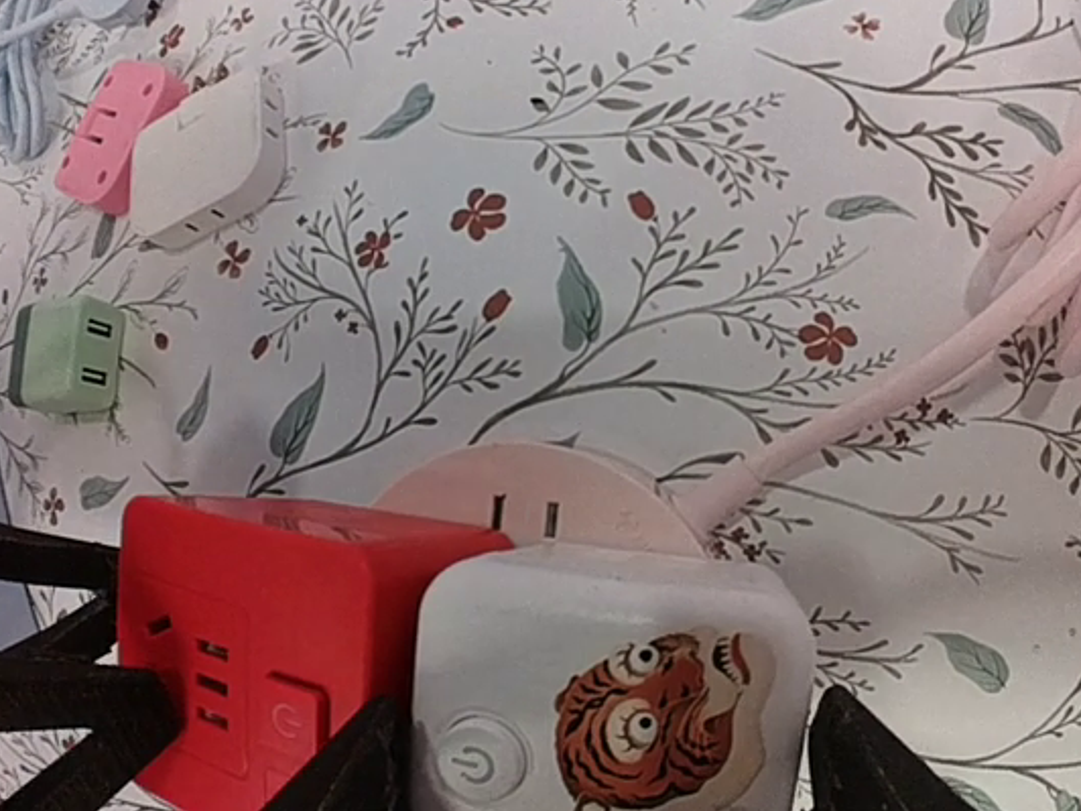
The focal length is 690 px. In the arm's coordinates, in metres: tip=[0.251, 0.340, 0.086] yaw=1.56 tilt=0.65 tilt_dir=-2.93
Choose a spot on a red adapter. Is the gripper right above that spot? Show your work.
Red adapter: at (273, 610)
Spot straight below the gripper: (606, 729)
Gap right in the picture ≈ -0.050 m
Gap up in the picture ≈ 0.016 m
Picture right, in the arm's axes = (cos(yaw), sin(yaw)) = (cos(1.56), sin(1.56)) = (0.011, 1.000)
Picture up, in the arm's axes = (-sin(yaw), cos(yaw)) = (-1.000, 0.011)
Move = gap right × picture right + gap up × picture up = -0.050 × (0.011, 1.000) + 0.016 × (-1.000, 0.011) = (-0.017, -0.050) m
Target = tip + move = (0.251, 0.340) + (-0.017, -0.050) = (0.234, 0.290) m
Length of the move = √((-0.017)² + (-0.050)²) = 0.053 m
Lined up (within 0.02 m)? 0.053 ≥ 0.02, so no
